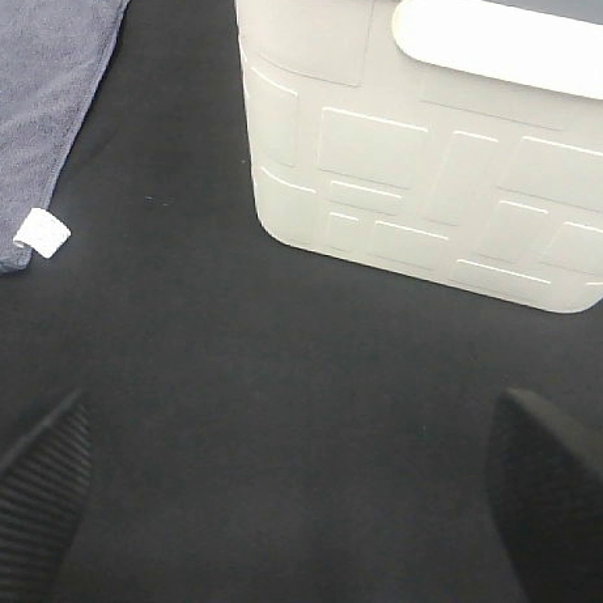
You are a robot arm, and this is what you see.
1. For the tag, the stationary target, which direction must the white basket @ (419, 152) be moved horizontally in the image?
Left
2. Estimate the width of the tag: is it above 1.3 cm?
Yes
